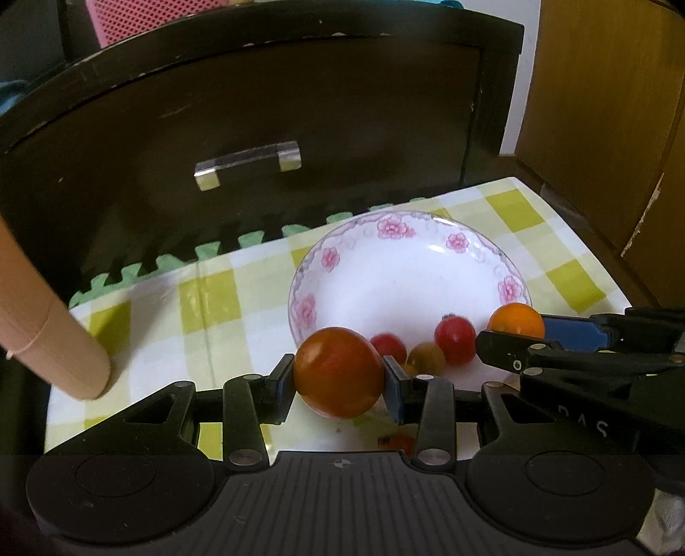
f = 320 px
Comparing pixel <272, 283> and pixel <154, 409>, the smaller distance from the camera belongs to pixel <154, 409>.
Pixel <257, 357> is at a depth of 23.5 cm.
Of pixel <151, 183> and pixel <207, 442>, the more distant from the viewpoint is pixel <151, 183>.
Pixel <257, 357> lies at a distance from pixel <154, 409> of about 15.7 cm.
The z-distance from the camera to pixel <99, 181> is 21.5 cm.
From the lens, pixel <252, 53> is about 18.6 cm away.
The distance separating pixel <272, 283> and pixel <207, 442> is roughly 14.4 cm.
